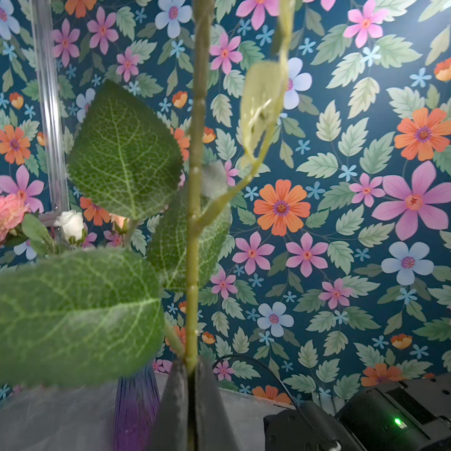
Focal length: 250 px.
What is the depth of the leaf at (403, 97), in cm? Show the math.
Actual size ≈ 5.4 cm
Edge pixels: (394, 87), (414, 110)
Size in the image = √((414 - 394)² + (110 - 87)²) = 30 px
Distance = focal length × actual size / size in the image = 250 × 5.4 / 30 = 45.0 cm
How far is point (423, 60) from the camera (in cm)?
44.9
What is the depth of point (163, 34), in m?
0.58
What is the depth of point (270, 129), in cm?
10.0
